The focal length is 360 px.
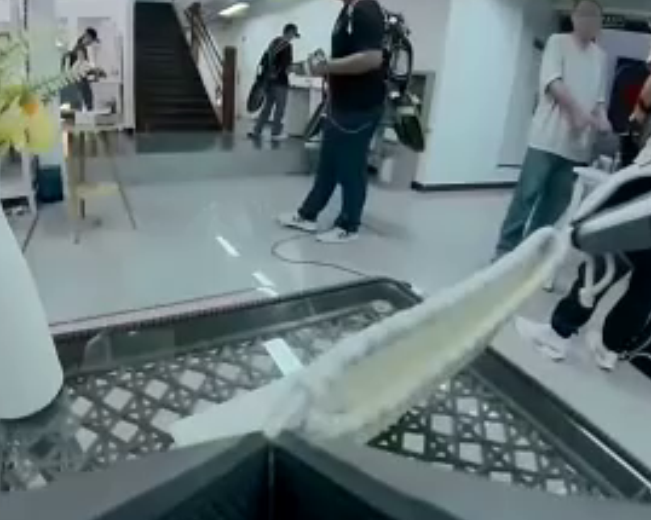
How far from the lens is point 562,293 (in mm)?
2261

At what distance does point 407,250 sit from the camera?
8.493 ft

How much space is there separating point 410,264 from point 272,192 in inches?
67.99

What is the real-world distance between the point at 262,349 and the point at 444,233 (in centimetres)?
280.6

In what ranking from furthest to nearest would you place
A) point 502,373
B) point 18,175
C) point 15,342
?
point 18,175 > point 502,373 > point 15,342

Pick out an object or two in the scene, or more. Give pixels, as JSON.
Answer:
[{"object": "cloth", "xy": [429, 342]}]

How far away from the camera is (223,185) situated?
3605 millimetres

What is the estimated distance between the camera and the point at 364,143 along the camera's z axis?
2.29 metres

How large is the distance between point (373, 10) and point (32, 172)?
2.88m

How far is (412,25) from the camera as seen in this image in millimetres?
3689

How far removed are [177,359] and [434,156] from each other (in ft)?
13.64

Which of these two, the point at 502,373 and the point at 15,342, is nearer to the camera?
the point at 15,342

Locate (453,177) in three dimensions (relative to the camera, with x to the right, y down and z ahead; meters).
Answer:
(1.587, -1.001, 4.400)

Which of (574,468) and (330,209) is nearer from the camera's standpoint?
(574,468)

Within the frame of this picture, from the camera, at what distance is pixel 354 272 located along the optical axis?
7.115 ft

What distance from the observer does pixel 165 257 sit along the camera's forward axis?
6.630 ft

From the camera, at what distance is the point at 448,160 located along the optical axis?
4.23 m

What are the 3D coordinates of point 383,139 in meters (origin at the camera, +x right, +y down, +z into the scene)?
(0.683, -1.381, 4.091)
